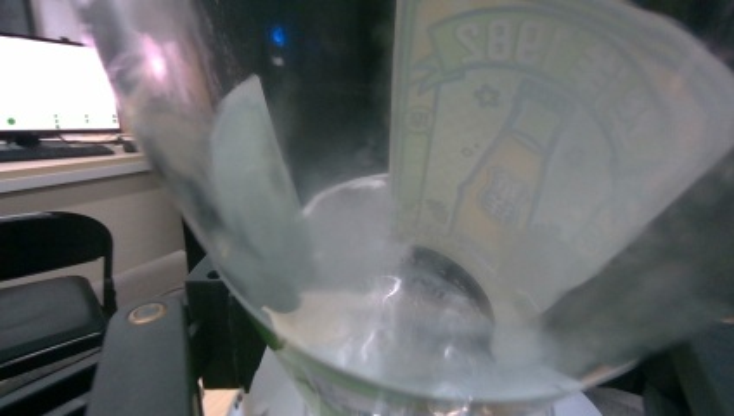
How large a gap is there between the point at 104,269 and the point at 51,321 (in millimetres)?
184

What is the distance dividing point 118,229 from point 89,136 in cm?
46.7

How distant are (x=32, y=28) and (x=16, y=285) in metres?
1.450

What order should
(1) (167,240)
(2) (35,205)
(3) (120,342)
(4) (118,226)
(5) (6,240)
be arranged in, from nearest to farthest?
(3) (120,342) < (5) (6,240) < (2) (35,205) < (4) (118,226) < (1) (167,240)

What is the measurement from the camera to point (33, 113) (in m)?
1.456

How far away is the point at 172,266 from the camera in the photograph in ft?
6.200

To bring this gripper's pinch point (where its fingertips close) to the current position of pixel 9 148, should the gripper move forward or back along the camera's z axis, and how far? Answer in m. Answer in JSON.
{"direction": "forward", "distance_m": 1.281}

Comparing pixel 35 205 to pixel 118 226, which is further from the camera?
pixel 118 226

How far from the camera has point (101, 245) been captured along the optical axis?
3.149 feet

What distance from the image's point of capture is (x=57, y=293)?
1.112 metres

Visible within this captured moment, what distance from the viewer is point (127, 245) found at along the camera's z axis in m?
1.610

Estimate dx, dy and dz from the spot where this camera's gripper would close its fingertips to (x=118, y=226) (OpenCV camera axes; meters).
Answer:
(-1.046, 0.067, 1.441)

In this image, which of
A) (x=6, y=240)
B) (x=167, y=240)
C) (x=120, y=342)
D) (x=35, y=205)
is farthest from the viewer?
(x=167, y=240)

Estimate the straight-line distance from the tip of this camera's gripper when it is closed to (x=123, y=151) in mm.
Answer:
1828

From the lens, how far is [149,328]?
0.061 meters

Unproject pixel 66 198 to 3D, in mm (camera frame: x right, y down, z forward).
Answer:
(-1102, -36, 1365)

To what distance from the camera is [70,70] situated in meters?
1.524

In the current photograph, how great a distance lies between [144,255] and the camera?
5.548ft

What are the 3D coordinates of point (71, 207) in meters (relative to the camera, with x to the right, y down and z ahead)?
(-1.100, -0.004, 1.387)

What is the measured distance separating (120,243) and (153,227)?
149 millimetres

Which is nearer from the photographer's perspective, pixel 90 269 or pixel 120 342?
pixel 120 342

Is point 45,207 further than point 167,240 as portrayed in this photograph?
No

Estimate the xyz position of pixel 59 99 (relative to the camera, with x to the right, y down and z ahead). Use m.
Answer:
(-1.252, -0.442, 1.517)

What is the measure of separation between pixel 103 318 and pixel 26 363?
18.1 centimetres

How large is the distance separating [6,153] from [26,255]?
0.781m

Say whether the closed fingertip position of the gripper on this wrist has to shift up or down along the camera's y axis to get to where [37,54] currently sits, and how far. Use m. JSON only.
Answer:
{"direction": "up", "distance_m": 0.593}

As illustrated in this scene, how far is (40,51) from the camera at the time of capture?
56.38 inches
